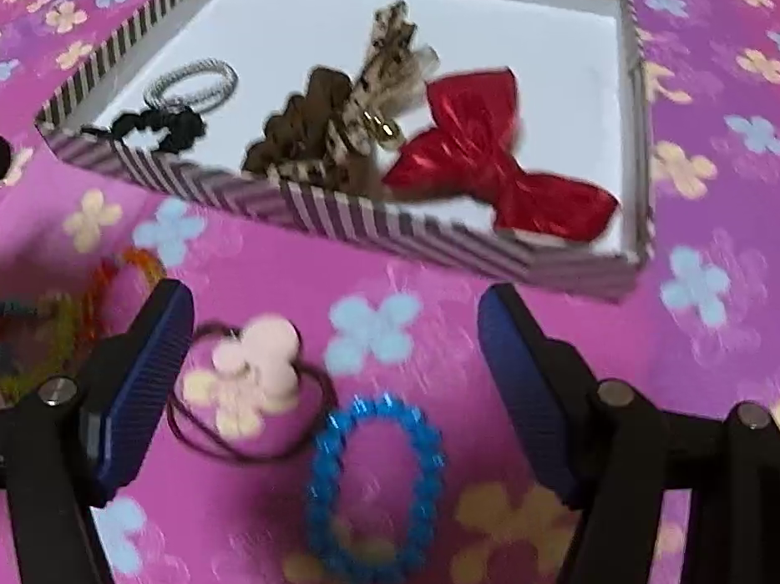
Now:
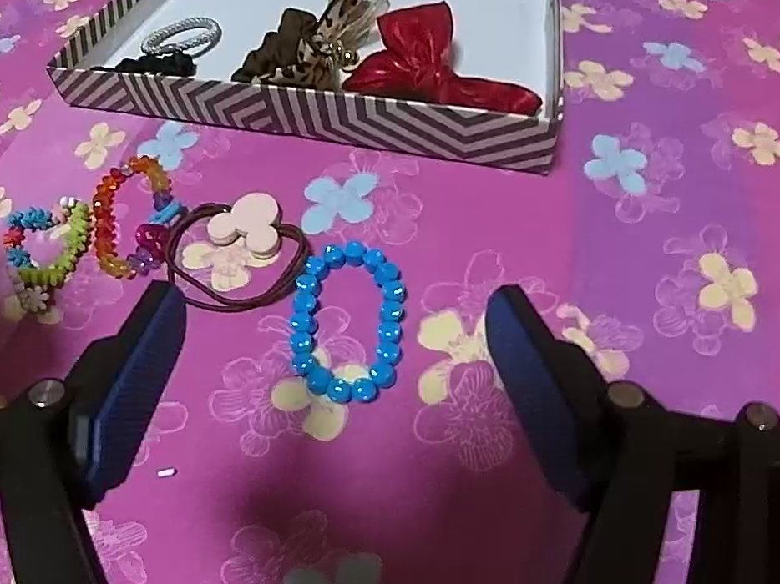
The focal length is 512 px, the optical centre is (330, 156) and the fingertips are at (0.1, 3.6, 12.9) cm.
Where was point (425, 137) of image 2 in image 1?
[481, 259]
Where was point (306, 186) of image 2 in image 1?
[333, 307]
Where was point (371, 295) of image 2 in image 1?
[406, 462]
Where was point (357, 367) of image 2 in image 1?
[383, 546]
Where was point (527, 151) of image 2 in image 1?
[603, 282]
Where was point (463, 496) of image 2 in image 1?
out of view
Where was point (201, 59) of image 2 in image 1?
[212, 117]
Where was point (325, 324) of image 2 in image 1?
[348, 490]
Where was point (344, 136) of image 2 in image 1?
[381, 246]
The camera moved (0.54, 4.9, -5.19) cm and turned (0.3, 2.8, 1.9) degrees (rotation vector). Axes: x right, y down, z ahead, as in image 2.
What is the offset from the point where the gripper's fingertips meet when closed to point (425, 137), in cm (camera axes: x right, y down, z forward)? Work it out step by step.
Match in image 1: (481, 259)
Lens distortion: small
Without the rotation = (481, 259) rotated by (-0.3, -2.8, -1.9) degrees = (458, 256)
Disparity in y = 256 − 137 = 119 px
Pixels from centre = 256 − 156 = 100 px
Depth = (focal length × move down − pixels from centre × move ahead) ÷ disparity = (512 × 4.9 − 100 × (-5.19)) ÷ 119 = (2508.8 − (-519)) ÷ 119 = 3027.8 ÷ 119 = 25.4 cm
Right of the camera = (x − centre x) × depth ÷ focal length = (425 − 330) × 25.4 ÷ 512 = 4.7 cm
Down from the camera = (y − centre y) × depth ÷ focal length = (137 − 156) × 25.4 ÷ 512 = -0.9 cm
From the fingertips = (right, down, depth) − fingertips = (4.7, -0.9, 25.4) − (0.1, 3.6, 12.9) = (4.6, -4.5, 12.5) cm
Would closing now pinch that exact spot? no
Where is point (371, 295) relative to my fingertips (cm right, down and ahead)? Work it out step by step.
Match in image 1: (406, 462)
Lens distortion: too large to triangulate
Depth by eye ≈ 21.0 cm
Right of the camera ≈ 1.7 cm
Down from the camera ≈ 5.9 cm
From the fingertips = (right, down, depth) − fingertips = (1.7, 5.9, 21.0) − (0.1, 3.6, 12.9) = (1.6, 2.3, 8.1) cm
Would closing now pinch that exact spot? no
